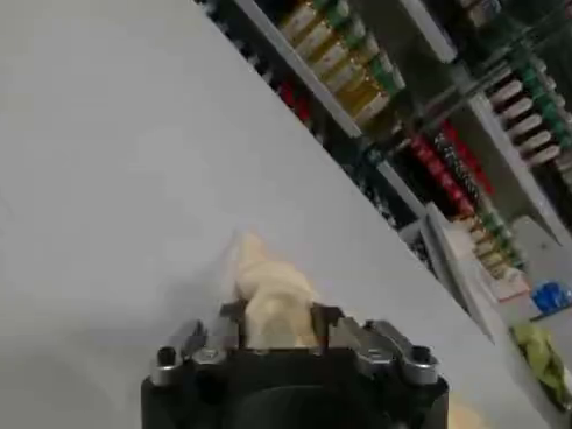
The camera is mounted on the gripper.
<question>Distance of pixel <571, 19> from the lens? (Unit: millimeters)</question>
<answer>1056</answer>
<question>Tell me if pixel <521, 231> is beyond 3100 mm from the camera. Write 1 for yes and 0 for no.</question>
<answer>0</answer>
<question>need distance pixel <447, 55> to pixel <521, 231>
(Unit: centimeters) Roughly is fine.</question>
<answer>109</answer>
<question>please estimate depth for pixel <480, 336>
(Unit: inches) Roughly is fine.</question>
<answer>29</answer>
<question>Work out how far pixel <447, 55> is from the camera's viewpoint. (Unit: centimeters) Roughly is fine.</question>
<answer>122</answer>
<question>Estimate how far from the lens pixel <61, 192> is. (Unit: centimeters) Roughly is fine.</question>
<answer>17</answer>
